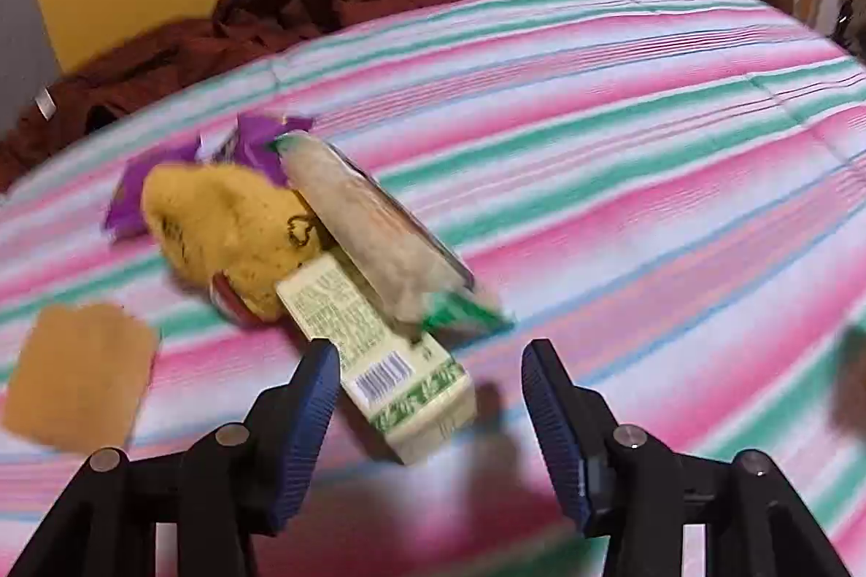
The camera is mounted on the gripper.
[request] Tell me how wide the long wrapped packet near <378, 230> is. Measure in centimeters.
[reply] ~2.5 cm
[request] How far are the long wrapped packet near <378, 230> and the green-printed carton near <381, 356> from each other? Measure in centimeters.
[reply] ~3.9 cm
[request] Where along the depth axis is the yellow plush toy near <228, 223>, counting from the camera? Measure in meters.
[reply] ~0.148 m
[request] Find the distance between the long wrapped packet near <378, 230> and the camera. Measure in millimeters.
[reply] ~141 mm
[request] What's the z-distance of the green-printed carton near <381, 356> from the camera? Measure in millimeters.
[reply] ~126 mm
